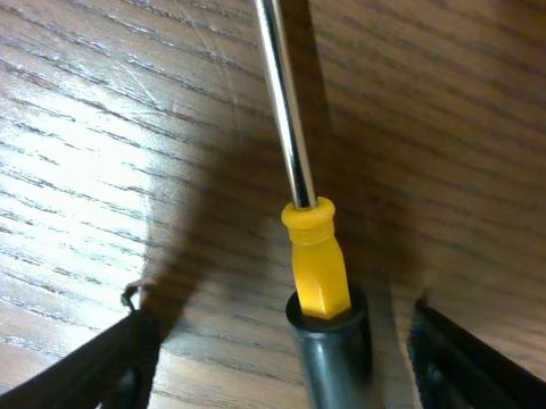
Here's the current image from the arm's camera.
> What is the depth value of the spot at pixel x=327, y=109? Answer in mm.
71 millimeters.
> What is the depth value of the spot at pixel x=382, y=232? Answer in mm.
82 millimeters.
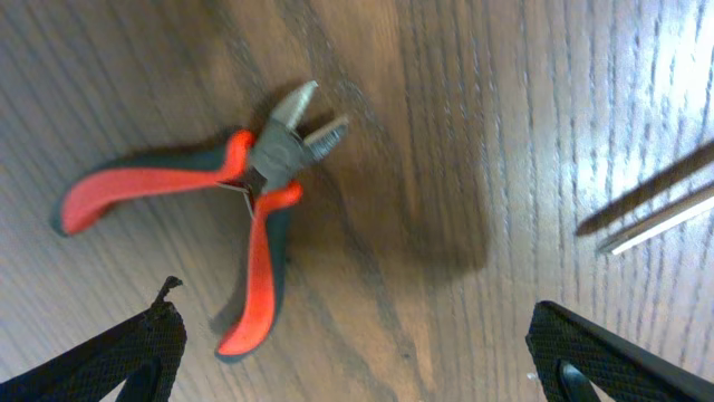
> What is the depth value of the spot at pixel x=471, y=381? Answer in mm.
136 millimeters.
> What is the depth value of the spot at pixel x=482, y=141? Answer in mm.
98 millimeters.
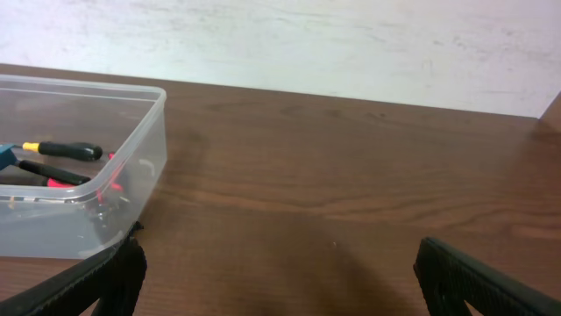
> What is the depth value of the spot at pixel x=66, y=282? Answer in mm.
65 millimeters.
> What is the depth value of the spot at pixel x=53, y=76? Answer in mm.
570 millimeters.
